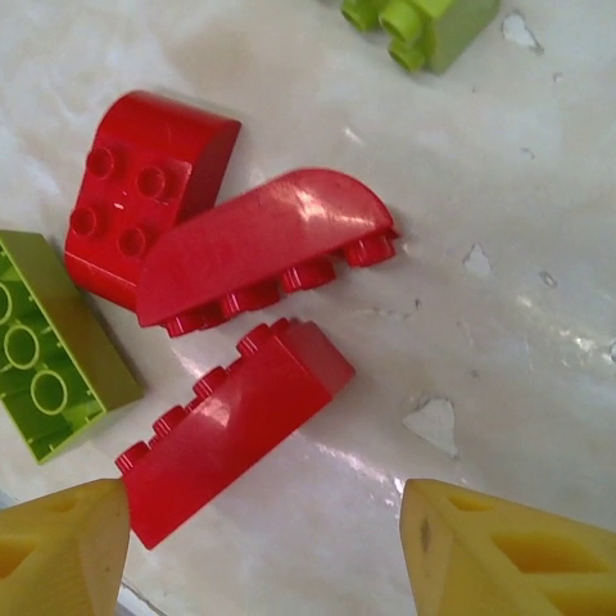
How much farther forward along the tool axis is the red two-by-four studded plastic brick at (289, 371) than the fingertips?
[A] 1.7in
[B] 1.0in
B
